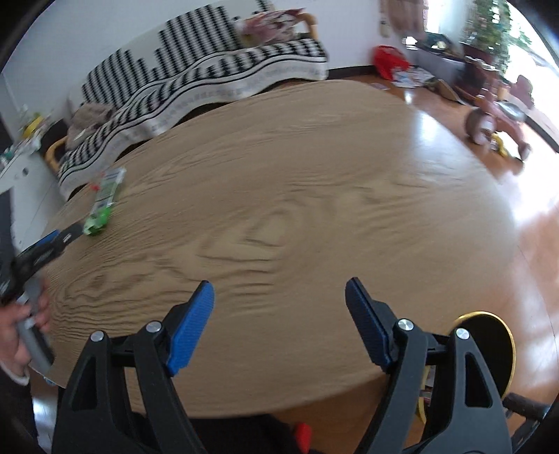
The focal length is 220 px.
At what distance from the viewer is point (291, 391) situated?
119mm

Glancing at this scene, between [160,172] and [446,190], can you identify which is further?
[160,172]

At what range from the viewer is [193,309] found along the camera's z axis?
85 mm

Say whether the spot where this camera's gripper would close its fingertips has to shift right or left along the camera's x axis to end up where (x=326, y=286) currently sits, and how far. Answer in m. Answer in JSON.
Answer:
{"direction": "right", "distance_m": 0.035}

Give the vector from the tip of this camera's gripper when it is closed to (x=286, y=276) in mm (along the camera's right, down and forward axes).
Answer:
(3, 2, 43)

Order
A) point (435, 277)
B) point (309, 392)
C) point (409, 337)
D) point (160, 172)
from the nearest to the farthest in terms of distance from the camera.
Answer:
point (409, 337)
point (309, 392)
point (435, 277)
point (160, 172)

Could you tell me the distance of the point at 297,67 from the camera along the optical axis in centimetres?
77.3

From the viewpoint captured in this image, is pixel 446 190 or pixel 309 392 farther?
pixel 446 190

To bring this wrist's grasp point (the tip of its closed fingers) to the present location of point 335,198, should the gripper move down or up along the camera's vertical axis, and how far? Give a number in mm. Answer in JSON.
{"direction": "up", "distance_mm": 67}

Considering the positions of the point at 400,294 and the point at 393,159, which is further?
the point at 393,159

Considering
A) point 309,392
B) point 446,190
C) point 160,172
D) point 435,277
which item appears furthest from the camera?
point 160,172

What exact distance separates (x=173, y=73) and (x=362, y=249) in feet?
4.75

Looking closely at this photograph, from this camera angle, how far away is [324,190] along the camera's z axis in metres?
0.22

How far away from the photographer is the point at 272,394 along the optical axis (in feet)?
0.39

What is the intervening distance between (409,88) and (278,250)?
201.3 centimetres

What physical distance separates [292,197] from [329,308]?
117mm

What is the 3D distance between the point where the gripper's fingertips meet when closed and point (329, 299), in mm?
47

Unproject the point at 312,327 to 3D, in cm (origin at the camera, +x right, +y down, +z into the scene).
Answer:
(2.4, 7.2, 14.4)

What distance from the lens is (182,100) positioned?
738 mm

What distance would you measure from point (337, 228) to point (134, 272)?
0.23 metres

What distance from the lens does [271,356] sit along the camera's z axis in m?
0.14

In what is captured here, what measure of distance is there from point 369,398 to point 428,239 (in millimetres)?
142

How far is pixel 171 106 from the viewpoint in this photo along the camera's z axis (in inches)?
29.03

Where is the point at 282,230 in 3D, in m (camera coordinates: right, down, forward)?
(0.002, 0.001, 0.198)

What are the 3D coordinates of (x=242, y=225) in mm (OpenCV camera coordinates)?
(-38, -4, 211)

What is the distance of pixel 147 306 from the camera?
0.582 feet

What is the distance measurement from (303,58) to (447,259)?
1.01 meters
